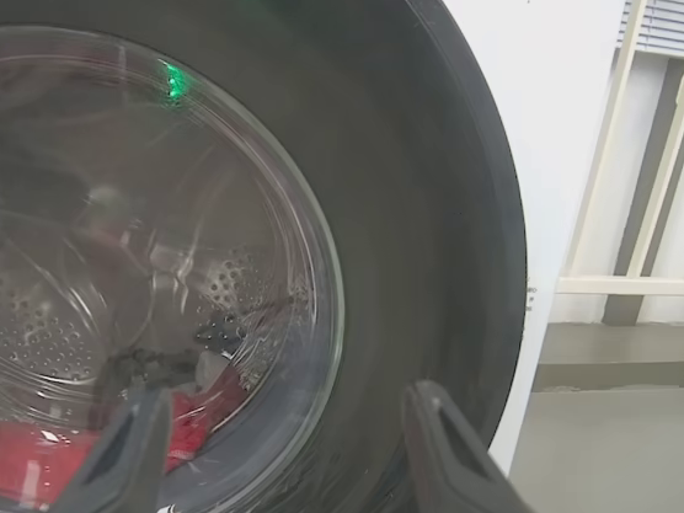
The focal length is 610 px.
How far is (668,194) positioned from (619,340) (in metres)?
0.387

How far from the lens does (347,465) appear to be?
355mm

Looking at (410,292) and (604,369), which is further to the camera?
(604,369)

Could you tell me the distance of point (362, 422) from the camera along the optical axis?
34.9 centimetres

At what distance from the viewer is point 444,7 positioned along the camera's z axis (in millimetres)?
272

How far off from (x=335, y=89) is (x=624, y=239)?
1516mm

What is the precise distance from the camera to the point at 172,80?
1.009 feet

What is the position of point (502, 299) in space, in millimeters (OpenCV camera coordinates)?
(83, 23, 323)

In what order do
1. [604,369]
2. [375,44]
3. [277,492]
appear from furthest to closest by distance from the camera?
[604,369]
[277,492]
[375,44]

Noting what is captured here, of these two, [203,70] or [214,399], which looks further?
[214,399]

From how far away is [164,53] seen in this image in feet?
0.949

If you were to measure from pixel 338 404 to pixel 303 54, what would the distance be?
195 mm

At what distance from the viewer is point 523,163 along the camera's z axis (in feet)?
1.190

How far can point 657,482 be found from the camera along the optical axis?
41.80 inches

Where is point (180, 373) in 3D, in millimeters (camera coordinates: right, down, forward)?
(-111, 81, 404)

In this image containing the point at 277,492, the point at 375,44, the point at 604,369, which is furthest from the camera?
the point at 604,369

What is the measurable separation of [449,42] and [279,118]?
0.086 meters

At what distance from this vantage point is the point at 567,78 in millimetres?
356

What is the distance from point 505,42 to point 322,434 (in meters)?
0.245

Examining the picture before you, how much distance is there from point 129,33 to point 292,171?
4.13 inches

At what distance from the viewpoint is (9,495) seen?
0.358 metres

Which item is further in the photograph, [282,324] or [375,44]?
[282,324]

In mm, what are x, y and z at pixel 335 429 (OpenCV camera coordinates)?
(-4, 105, 357)
